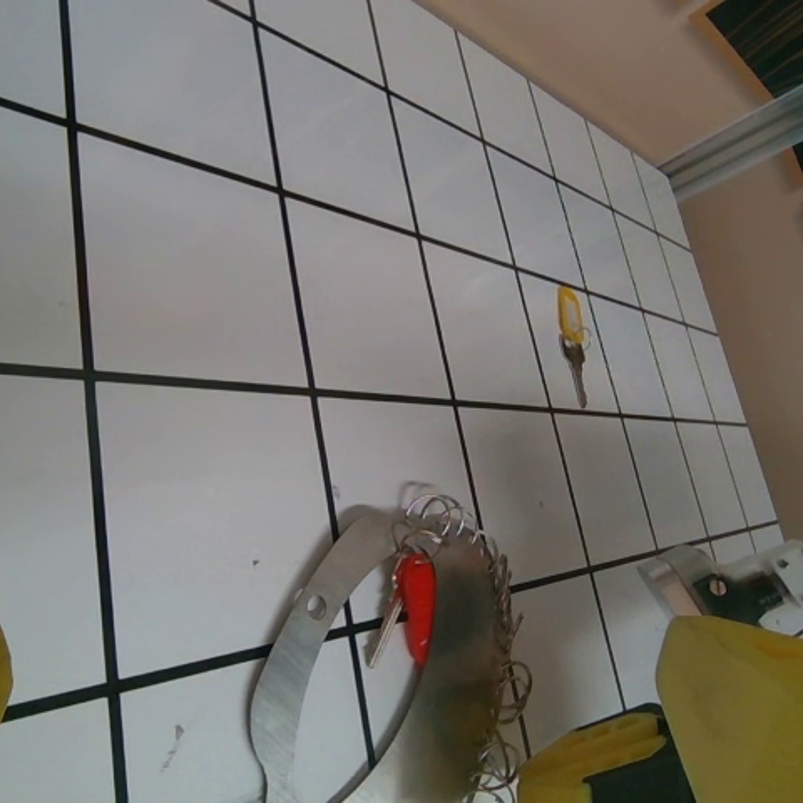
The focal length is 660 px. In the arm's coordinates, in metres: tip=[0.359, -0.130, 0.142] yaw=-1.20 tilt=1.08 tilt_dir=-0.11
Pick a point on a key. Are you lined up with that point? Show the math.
Key: at (571, 350)
Spot straight below the gripper: (23, 676)
Offset right in the image ≈ 0.327 m
Offset up in the image ≈ 0.221 m
Image right, in the arm's axes = (cos(yaw), sin(yaw)) = (cos(-1.20), sin(-1.20)) = (0.362, -0.932)
Image up, in the arm's axes = (-sin(yaw), cos(yaw)) = (0.932, 0.362)
Move = offset right × image right + offset up × image up = 0.327 × (0.362, -0.932) + 0.221 × (0.932, 0.362) = (0.324, -0.225) m
Target = tip + move = (0.359, -0.130) + (0.324, -0.225) = (0.683, -0.355) m
Length of the move = √(0.324² + (-0.225)²) = 0.394 m
Lined up (within 0.02 m)? 0.394 ≥ 0.02, so no
